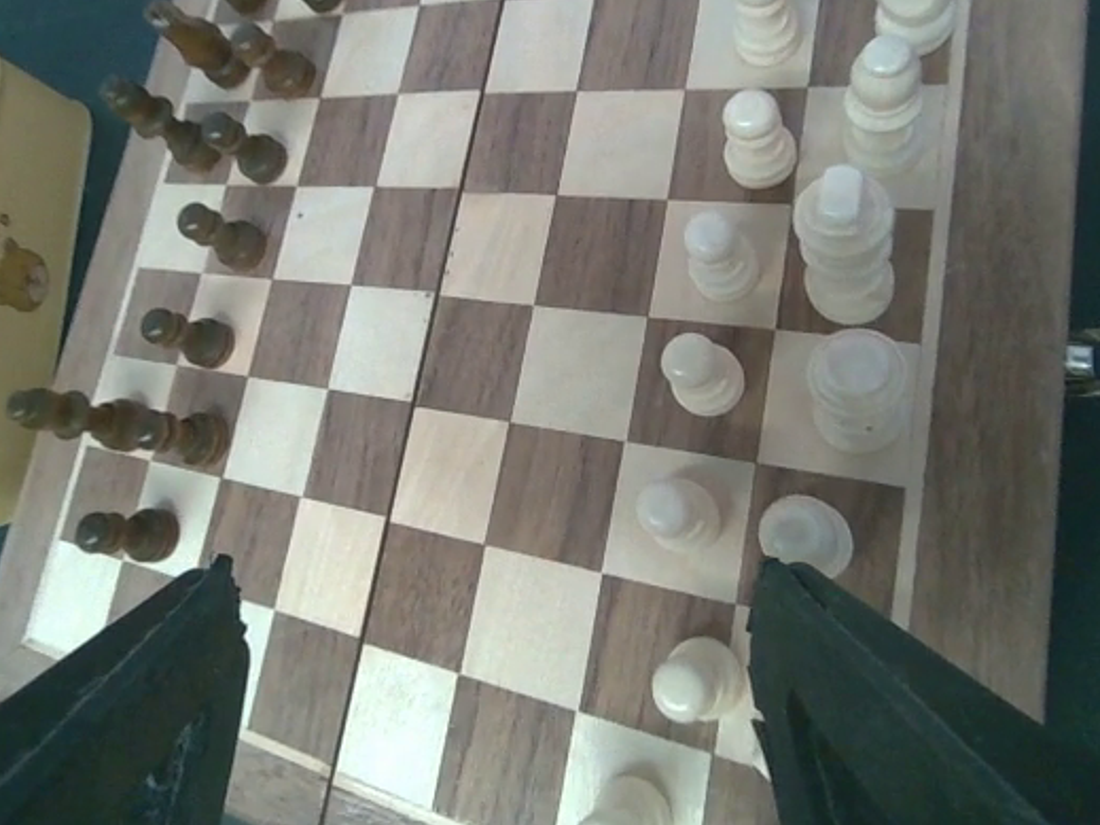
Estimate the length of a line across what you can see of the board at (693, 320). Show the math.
Physical span: about 28.2 cm
Edge pixels: (77, 320), (1062, 320)
Span in the image = 1062 - 77 = 985 px
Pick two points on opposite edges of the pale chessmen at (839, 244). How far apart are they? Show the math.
Physical span: about 1.5 cm
Edge pixels: (800, 244), (891, 244)
Span in the image = 891 - 800 = 91 px
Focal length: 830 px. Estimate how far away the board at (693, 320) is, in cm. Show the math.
Distance from the camera = focal length * physical span / span in the image = 830 * 28.2 / 985 = 23.8 cm
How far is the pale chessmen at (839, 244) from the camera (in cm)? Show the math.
Distance from the camera = focal length * physical span / span in the image = 830 * 1.5 / 91 = 13.7 cm
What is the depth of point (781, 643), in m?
0.08
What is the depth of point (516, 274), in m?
0.22
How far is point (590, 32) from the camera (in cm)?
22.9
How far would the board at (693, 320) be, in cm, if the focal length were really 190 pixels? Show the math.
Distance from the camera = focal length * physical span / span in the image = 190 * 28.2 / 985 = 5.4 cm
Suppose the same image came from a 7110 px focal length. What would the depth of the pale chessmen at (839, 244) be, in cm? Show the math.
Distance from the camera = focal length * physical span / span in the image = 7110 * 1.5 / 91 = 117.2 cm
